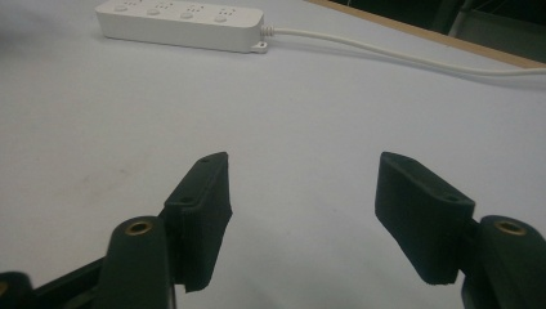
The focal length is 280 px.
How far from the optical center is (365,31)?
0.419 metres

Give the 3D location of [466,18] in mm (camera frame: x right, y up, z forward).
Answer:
(936, 653, 1337)

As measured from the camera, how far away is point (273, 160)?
0.215 metres

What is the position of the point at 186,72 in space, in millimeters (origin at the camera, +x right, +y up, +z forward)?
(-94, 89, 304)

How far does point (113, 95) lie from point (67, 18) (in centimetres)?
23.7

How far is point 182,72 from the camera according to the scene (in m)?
0.303

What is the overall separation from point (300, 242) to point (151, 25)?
314mm

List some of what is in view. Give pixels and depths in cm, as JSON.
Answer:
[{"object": "power strip", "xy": [180, 25], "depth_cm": 33.0}]

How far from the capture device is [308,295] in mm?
146

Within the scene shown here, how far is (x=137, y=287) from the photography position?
51 mm

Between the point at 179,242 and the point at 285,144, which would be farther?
the point at 285,144

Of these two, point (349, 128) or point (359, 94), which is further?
point (359, 94)

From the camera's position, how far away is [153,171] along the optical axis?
201 millimetres

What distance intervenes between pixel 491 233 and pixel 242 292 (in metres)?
0.117

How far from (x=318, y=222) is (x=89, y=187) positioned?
0.155 meters

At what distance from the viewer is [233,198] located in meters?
0.187

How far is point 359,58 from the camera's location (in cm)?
34.8
